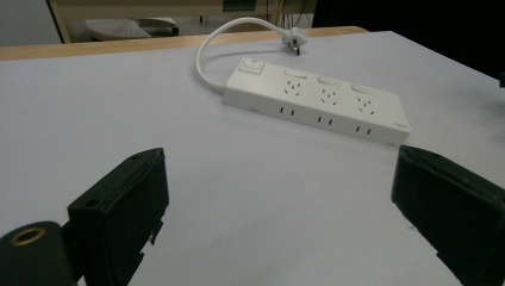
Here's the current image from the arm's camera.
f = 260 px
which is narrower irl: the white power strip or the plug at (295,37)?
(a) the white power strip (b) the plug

(b) the plug

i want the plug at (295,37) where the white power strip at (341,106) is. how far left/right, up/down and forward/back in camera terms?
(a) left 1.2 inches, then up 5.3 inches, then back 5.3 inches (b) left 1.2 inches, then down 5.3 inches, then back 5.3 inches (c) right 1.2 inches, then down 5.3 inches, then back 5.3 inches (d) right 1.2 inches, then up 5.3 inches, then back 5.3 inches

(c) right 1.2 inches, then down 5.3 inches, then back 5.3 inches

